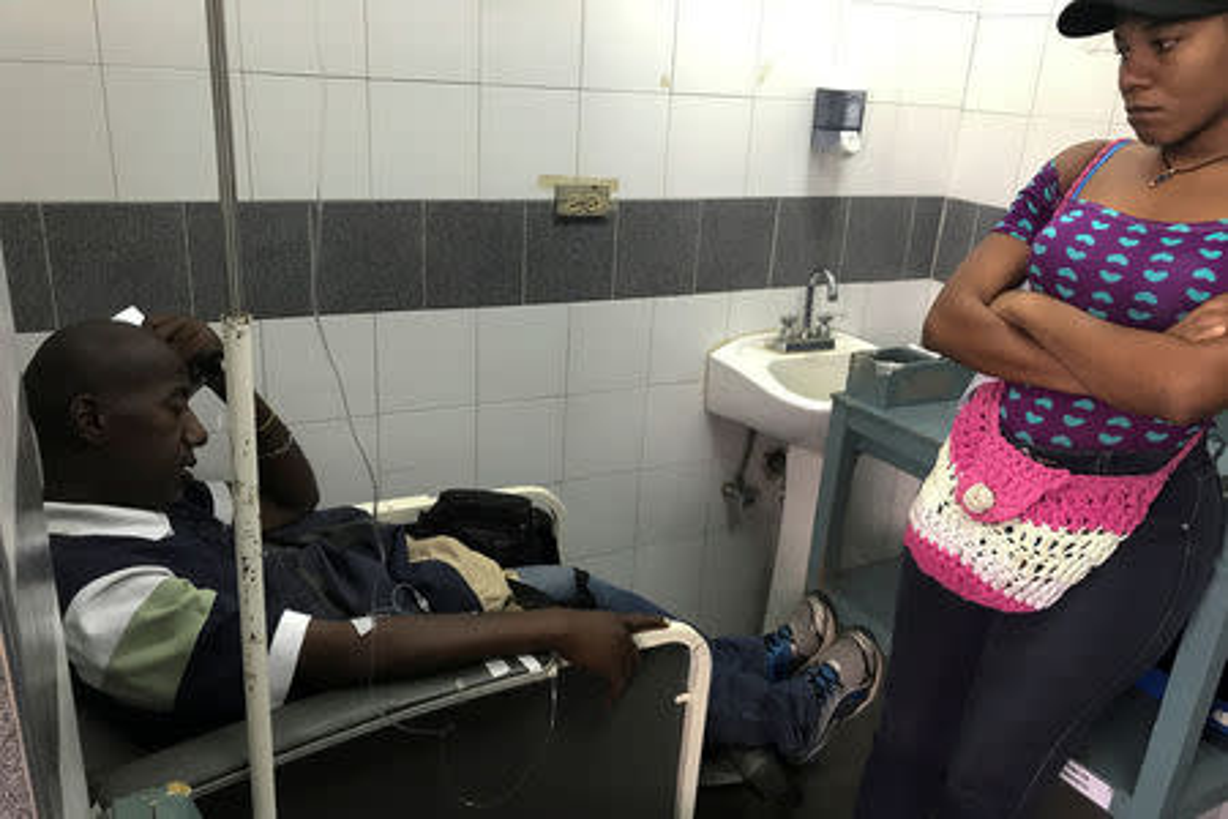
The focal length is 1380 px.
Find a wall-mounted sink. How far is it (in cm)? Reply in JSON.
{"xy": [779, 386], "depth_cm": 254.3}
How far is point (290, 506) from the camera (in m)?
2.10
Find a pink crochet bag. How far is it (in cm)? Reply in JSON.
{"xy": [1019, 514], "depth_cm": 173.9}
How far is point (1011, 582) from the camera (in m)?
1.75
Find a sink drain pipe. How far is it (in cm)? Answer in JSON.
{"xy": [738, 481], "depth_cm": 282.8}
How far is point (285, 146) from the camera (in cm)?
214.0
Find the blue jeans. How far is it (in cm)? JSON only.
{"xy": [732, 672], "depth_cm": 219.7}
